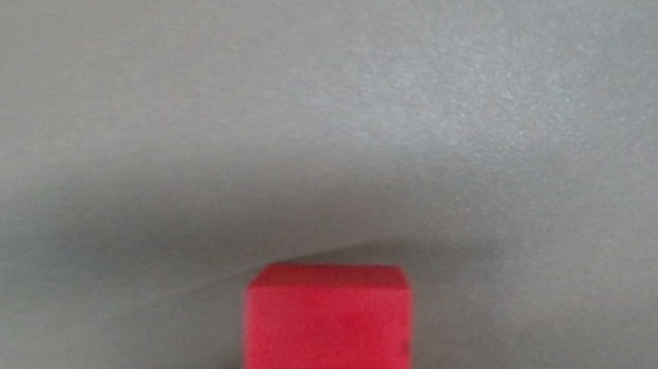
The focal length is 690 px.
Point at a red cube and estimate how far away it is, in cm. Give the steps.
Position in the image: (328, 353)
Endpoints: (242, 353), (410, 355)
Size in pixels = sqrt((410 - 242)**2 + (355 - 353)**2) = 168 px
True size ~ 3.6 cm
Distance from the camera = focal length * true size / size in pixels = 690 * 3.6 / 168 = 14.8 cm
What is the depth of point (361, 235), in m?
0.18
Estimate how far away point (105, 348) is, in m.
0.18
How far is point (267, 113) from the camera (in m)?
0.17
